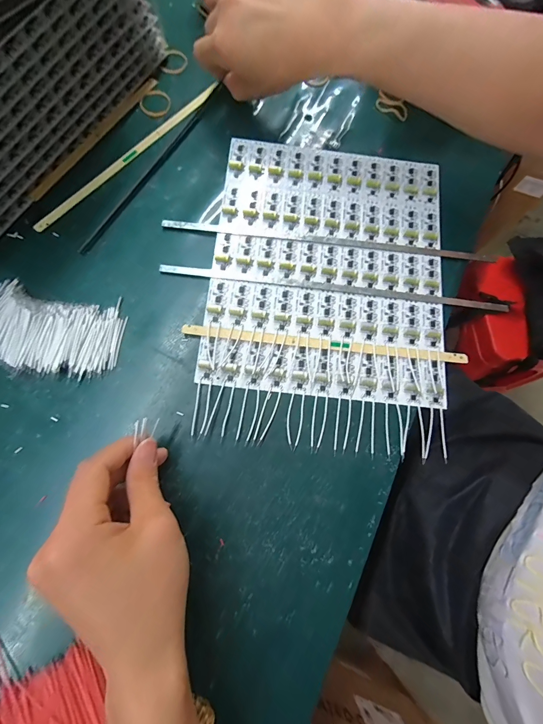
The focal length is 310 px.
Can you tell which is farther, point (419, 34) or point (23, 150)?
point (23, 150)

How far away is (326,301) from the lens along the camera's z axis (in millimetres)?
264

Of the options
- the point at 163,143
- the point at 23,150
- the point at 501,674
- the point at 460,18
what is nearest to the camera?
the point at 501,674

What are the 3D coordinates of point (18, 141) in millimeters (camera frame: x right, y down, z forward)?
(-200, -175, 248)

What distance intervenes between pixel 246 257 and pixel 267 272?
22 millimetres

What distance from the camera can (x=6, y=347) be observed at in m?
0.23

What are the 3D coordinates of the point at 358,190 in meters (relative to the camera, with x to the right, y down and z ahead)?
(0.080, -0.157, 0.288)

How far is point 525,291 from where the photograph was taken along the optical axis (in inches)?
26.93

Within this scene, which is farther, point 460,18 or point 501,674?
point 460,18

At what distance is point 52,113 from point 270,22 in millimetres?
189

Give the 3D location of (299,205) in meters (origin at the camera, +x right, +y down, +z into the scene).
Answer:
(0.025, -0.141, 0.283)

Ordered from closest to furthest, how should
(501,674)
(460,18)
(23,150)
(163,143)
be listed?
(501,674), (460,18), (23,150), (163,143)

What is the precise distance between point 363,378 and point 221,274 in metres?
0.14

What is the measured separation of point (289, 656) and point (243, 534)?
3.18 inches

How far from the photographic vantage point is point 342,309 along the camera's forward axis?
0.26m

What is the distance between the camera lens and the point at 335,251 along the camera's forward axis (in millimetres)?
275

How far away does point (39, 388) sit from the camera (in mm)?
235

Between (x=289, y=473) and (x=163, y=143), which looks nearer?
(x=289, y=473)

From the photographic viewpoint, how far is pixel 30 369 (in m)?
0.23

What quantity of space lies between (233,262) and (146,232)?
3.17 inches

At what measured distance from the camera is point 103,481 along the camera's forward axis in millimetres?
170

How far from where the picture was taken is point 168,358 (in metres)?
0.24

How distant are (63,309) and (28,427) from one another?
90 mm
